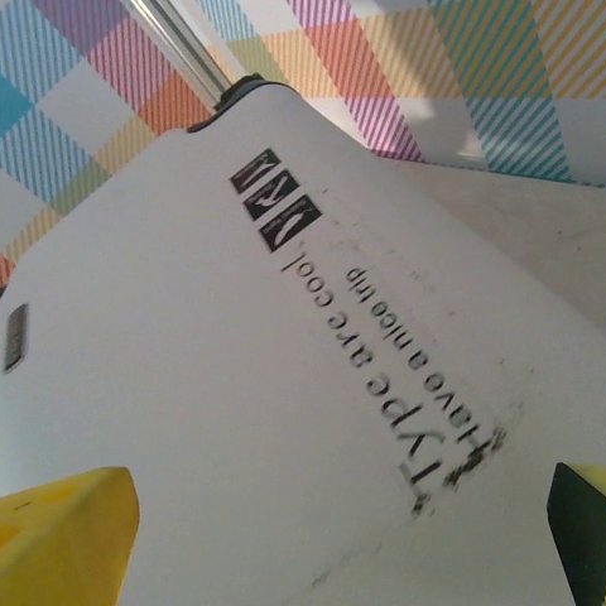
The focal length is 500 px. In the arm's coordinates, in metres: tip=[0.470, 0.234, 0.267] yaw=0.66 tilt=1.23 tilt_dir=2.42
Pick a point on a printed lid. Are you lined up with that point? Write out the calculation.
Printed lid: at (316, 354)
Going straight down, the gripper lands at: (419, 547)
Gap right in the image: about -0.026 m
Gap up in the image: about 0.062 m
Image right, in the arm's axes = (cos(yaw), sin(yaw)) = (cos(0.66), sin(0.66)) = (0.790, 0.613)
Image up, in the arm's axes = (-sin(yaw), cos(yaw)) = (-0.613, 0.790)
Move = gap right * image right + gap up * image up = -0.026 * (0.790, 0.613) + 0.062 * (-0.613, 0.790) = (-0.059, 0.033) m
Target = tip + move = (0.470, 0.234) + (-0.059, 0.033) = (0.411, 0.267) m
Distance to move = sqrt((-0.059)^2 + 0.033^2) = 0.068 m
Lined up (within 0.02 m)? 0.068 >= 0.02, so no
